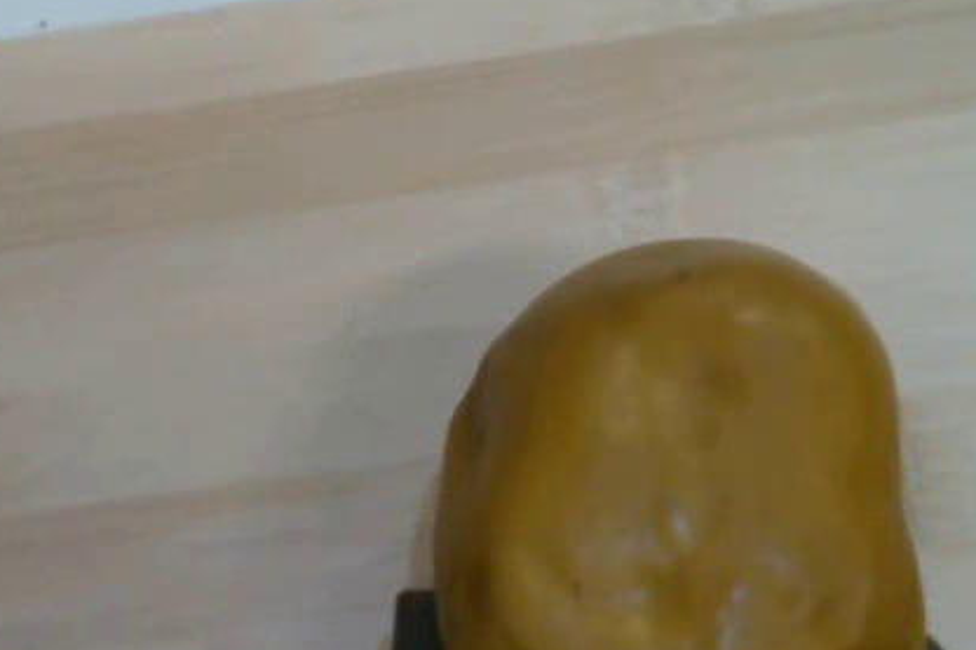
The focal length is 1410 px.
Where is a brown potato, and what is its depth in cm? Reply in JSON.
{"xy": [683, 615], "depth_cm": 13.9}
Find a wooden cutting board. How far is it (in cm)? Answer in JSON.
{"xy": [52, 355], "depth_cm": 24.1}
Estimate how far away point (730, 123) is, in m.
0.243
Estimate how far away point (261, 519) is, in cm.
22.8
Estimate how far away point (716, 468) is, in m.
0.145
